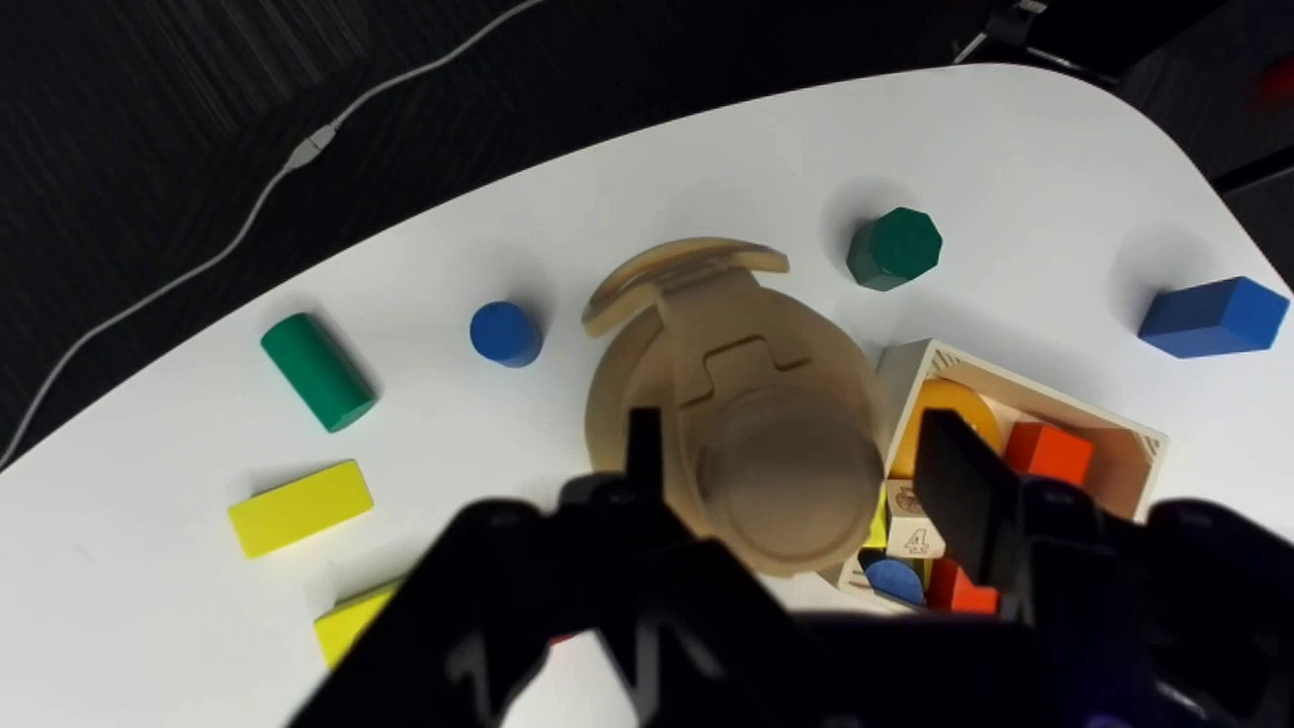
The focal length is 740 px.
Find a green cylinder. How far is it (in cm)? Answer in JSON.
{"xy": [318, 373], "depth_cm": 38.8}
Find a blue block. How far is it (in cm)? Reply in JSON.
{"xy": [1209, 319], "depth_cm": 39.0}
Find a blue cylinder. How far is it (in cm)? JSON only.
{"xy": [506, 334], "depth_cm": 35.8}
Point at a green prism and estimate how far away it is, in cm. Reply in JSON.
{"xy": [900, 248], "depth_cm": 39.2}
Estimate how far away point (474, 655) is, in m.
0.092
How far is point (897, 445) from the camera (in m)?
0.366
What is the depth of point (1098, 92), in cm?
44.2
